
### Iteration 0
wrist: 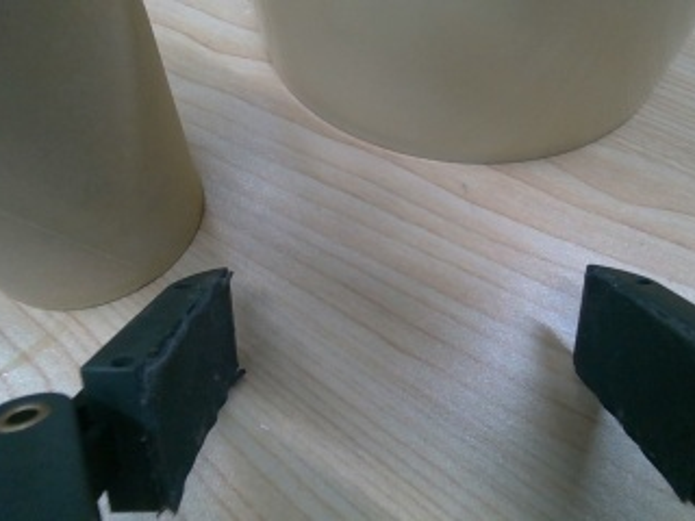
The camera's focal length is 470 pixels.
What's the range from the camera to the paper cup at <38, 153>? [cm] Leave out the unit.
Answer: 7.2
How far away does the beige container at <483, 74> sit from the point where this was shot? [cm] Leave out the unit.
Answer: 10.5
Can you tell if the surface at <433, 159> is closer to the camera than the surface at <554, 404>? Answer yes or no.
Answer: no

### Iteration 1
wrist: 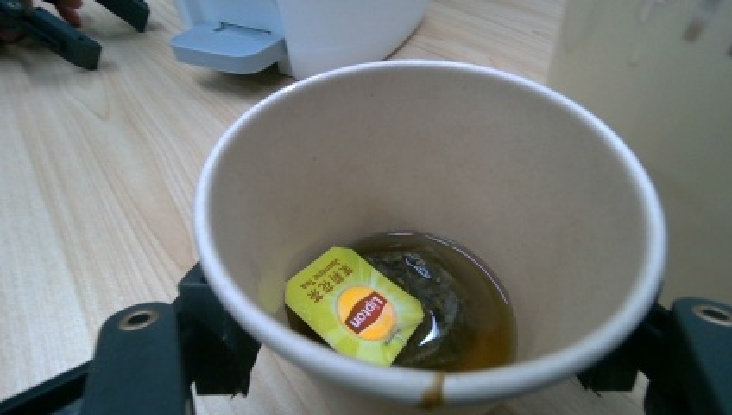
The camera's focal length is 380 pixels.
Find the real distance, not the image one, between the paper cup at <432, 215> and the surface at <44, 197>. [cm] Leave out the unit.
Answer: 18.9
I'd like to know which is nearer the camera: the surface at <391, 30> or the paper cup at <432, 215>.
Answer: paper cup at <432, 215>

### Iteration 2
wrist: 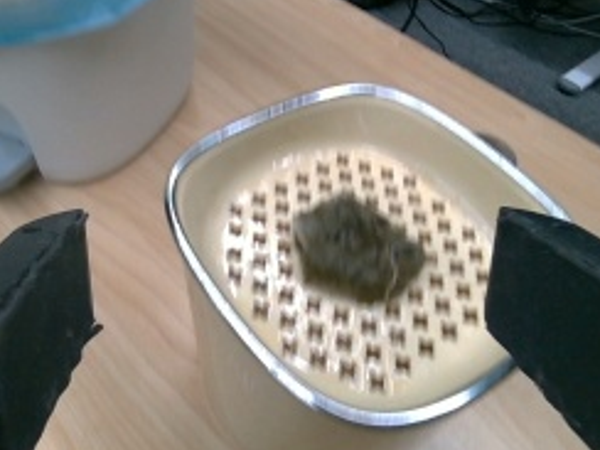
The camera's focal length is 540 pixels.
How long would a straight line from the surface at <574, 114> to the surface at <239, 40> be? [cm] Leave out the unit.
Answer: 137.9
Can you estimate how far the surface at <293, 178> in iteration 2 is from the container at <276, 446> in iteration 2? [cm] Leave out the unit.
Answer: 12.0
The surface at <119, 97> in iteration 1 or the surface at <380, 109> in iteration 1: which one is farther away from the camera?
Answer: surface at <119, 97> in iteration 1
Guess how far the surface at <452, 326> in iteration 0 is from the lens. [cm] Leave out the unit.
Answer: 10.6
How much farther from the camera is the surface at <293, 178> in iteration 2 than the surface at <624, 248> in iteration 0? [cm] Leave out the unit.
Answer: 13.5
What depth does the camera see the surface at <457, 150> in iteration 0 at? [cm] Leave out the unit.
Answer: 12.6
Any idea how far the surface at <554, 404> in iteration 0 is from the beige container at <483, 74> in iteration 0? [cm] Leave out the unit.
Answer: 7.4
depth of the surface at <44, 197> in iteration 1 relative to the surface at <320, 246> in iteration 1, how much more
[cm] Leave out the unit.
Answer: 6.7
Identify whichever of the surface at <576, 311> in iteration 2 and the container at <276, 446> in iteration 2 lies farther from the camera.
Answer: container at <276, 446> in iteration 2
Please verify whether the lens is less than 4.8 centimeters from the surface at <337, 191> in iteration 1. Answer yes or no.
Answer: no
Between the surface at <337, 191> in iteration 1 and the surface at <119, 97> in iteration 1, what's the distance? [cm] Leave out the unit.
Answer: 21.7
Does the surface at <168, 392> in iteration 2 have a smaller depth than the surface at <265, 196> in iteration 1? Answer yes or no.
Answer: no
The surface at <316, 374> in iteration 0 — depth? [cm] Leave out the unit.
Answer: 10.2
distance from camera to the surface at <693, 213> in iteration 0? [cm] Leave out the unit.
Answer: 11.9
